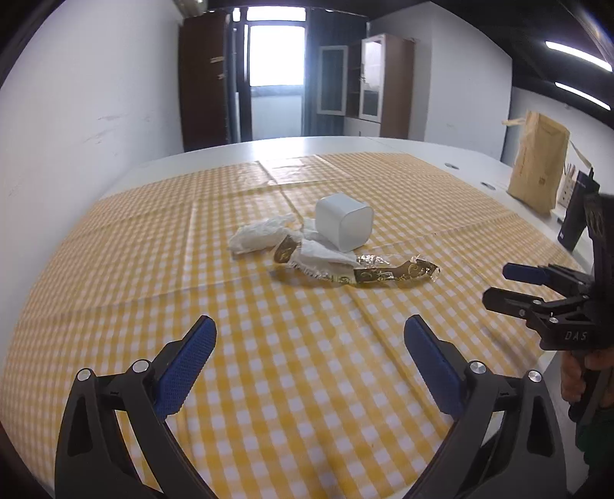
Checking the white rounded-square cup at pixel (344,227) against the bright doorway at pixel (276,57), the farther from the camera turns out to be the bright doorway.
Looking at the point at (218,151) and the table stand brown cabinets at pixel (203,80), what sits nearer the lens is the point at (218,151).
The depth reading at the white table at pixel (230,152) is 80.5 centimeters.
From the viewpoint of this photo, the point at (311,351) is 19.7 centimeters away.
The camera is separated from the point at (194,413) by 14.0 centimeters.
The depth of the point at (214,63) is 150.5 centimeters.
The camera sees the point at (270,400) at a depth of 15.8 centimeters.
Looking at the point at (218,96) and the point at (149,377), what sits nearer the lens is the point at (149,377).
